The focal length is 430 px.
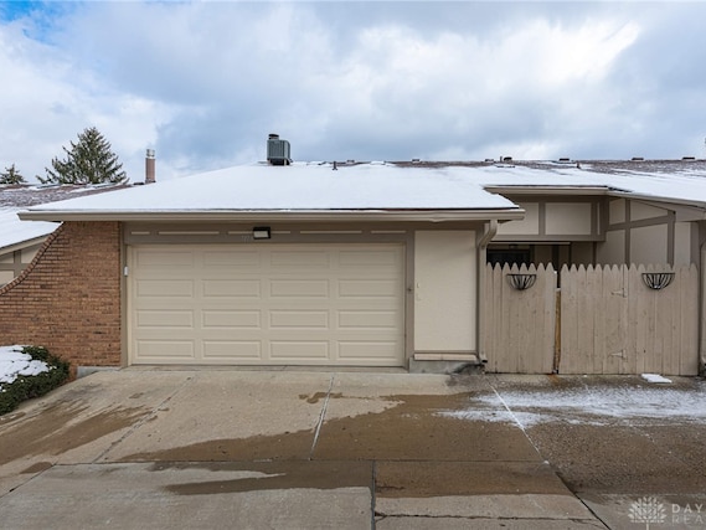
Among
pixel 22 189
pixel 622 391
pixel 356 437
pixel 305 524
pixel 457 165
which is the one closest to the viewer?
pixel 305 524

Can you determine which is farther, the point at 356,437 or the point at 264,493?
the point at 356,437

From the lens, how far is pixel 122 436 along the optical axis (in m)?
4.82

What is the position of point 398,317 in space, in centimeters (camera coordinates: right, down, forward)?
(77, 87, 712)

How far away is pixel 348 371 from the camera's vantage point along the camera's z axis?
6965mm

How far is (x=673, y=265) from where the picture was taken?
6977 mm

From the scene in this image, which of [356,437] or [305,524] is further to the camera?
[356,437]

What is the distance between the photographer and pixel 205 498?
3513mm

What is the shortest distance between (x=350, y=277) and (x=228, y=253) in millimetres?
2101

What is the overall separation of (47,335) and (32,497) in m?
4.31

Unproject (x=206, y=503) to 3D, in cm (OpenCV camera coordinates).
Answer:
(-115, 188, 344)

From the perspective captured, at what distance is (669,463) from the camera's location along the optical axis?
3954 mm

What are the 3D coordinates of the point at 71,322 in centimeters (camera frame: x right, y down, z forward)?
(-460, 94, 723)

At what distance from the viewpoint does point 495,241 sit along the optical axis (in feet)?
31.8

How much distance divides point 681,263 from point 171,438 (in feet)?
26.0

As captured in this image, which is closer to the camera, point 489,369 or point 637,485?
point 637,485

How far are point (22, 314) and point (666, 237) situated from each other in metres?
10.9

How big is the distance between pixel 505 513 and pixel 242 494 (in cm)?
208

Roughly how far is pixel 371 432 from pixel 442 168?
8514 mm

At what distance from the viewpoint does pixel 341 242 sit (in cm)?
708

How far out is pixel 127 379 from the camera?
681 centimetres

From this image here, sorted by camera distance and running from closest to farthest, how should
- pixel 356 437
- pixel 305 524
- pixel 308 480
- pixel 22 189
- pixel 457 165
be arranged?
pixel 305 524, pixel 308 480, pixel 356 437, pixel 457 165, pixel 22 189

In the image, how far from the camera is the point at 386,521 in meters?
3.13
